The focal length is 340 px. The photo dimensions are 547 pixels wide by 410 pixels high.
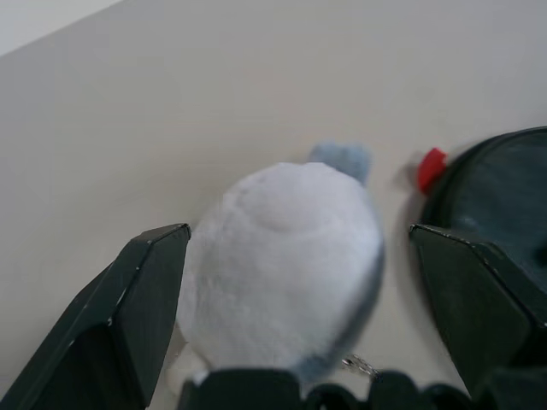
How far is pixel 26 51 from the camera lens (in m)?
0.26

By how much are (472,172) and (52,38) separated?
0.32 meters

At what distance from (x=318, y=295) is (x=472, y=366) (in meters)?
0.04

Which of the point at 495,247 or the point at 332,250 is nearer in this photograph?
the point at 495,247

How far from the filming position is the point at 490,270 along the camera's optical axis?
0.07 meters

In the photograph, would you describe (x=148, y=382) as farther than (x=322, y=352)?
No

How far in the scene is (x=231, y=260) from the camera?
113 millimetres

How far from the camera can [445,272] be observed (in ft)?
0.28

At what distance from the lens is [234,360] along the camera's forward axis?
0.10 metres

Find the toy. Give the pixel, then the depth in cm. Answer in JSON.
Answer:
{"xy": [282, 257], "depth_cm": 10.7}

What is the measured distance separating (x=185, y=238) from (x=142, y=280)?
29mm

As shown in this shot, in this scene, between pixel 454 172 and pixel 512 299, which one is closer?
pixel 512 299

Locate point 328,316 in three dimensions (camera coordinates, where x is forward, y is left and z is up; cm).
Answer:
(9.9, -1.6, -3.3)

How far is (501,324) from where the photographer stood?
6.6 centimetres

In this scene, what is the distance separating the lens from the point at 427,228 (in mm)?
97

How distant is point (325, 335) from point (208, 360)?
0.131ft

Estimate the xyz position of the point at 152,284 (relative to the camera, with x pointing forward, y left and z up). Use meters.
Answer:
(0.073, 0.026, -0.017)

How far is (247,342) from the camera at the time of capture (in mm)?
103
